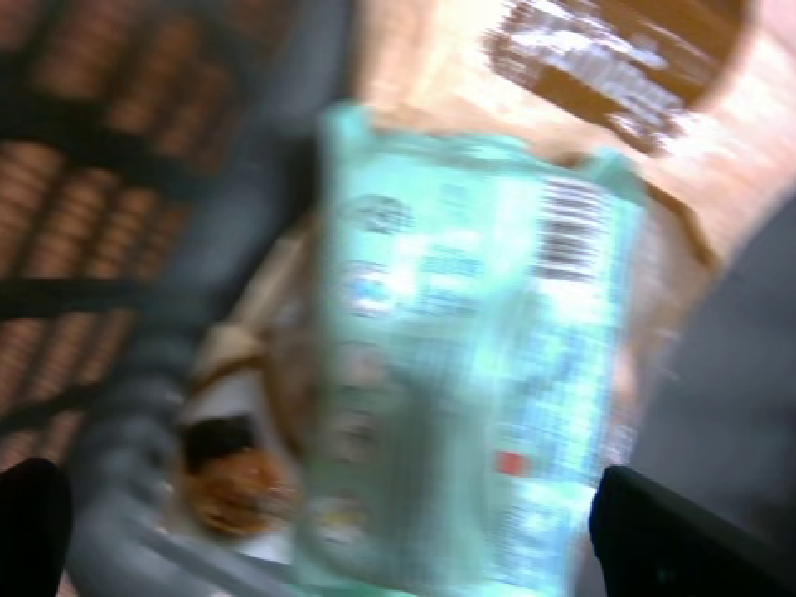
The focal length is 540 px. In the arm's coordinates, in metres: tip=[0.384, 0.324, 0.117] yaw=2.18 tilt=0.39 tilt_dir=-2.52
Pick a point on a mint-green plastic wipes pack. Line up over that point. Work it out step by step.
Mint-green plastic wipes pack: pixel (476, 237)
Where the gripper would land: (320, 432)
Gap right in the image ≈ 0.035 m
Gap up in the image ≈ 0.046 m
Image right, in the arm's axes = (cos(yaw), sin(yaw)) = (cos(2.18), sin(2.18)) = (-0.572, 0.820)
Image up, in the arm's axes = (-sin(yaw), cos(yaw)) = (-0.820, -0.572)
Move = gap right · image right + gap up · image up = 0.035 · (-0.572, 0.820) + 0.046 · (-0.820, -0.572) = (-0.058, 0.002) m
Goal = tip + move = (0.384, 0.324) + (-0.058, 0.002) = (0.326, 0.326) m
Distance to move = √((-0.058)² + 0.002²) = 0.058 m
Lined up before moving (within 0.02 m)? 0.058 ≥ 0.02, so no
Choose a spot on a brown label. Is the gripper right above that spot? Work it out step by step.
Brown label: pixel (624, 58)
Where the gripper would land: (320, 432)
Gap right in the image ≈ 0.088 m
Gap up in the image ≈ 0.102 m
Image right, in the arm's axes = (cos(yaw), sin(yaw)) = (cos(2.18), sin(2.18)) = (-0.572, 0.820)
Image up, in the arm's axes = (-sin(yaw), cos(yaw)) = (-0.820, -0.572)
Move = gap right · image right + gap up · image up = 0.088 · (-0.572, 0.820) + 0.102 · (-0.820, -0.572) = (-0.134, 0.014) m
Goal = tip + move = (0.384, 0.324) + (-0.134, 0.014) = (0.250, 0.338) m
Distance to move = √((-0.134)² + 0.014²) = 0.135 m
Lined up (within 0.02 m)? 0.135 ≥ 0.02, so no
